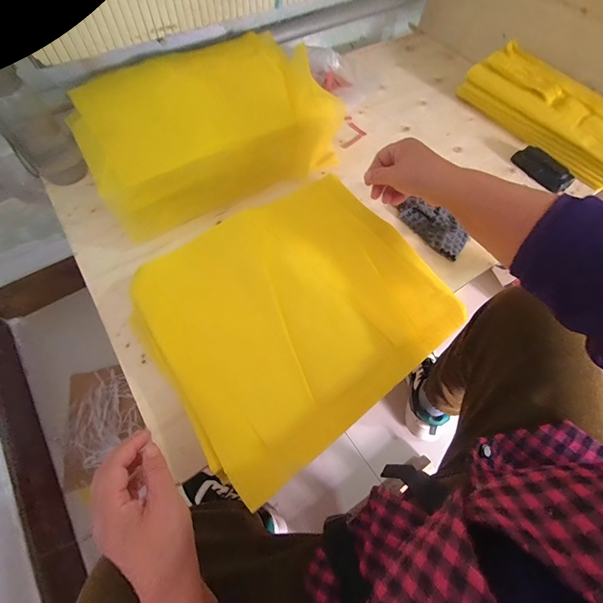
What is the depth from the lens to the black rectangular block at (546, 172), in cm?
57.6
